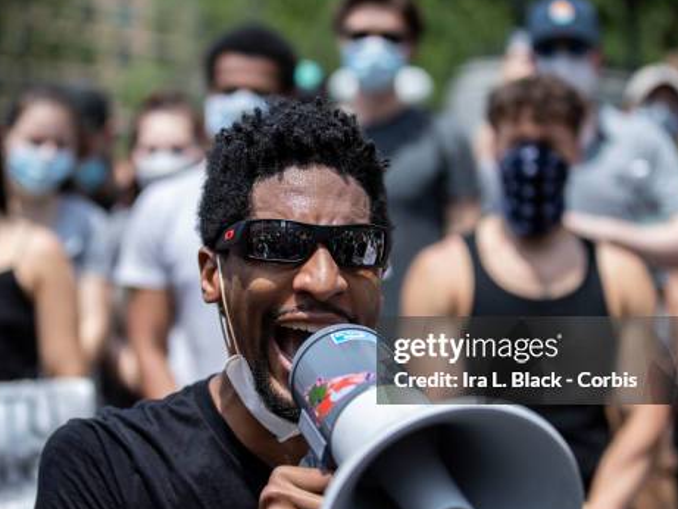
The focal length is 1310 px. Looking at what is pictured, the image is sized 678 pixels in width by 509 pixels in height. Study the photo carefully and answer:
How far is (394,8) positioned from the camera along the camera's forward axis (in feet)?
19.2

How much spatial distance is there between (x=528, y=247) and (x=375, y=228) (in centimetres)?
187

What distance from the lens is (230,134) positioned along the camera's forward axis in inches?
102

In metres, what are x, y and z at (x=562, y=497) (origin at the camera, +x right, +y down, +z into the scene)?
(0.34, 0.37, 2.00)

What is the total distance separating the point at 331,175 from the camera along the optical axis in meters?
2.46

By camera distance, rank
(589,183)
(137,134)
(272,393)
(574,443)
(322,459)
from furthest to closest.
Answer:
1. (137,134)
2. (589,183)
3. (574,443)
4. (272,393)
5. (322,459)

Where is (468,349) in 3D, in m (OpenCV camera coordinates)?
(0.24, 0.18, 2.45)

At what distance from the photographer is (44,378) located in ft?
15.4

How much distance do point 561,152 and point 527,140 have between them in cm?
12

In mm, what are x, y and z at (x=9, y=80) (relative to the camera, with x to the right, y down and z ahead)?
(-9845, -5211, 38875)

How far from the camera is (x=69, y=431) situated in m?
2.42

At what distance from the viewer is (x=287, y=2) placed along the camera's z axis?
44.0m

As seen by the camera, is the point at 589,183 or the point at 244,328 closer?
the point at 244,328

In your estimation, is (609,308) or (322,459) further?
(609,308)

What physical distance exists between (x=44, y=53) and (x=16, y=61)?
0.98 metres

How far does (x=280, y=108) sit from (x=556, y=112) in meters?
1.93

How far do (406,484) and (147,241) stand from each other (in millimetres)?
3171

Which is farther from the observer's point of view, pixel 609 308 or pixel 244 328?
pixel 609 308

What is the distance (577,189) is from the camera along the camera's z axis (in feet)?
17.0

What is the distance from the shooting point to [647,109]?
355 inches

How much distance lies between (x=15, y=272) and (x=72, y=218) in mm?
1544

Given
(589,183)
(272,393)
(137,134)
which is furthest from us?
(137,134)

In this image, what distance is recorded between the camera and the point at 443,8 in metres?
36.2
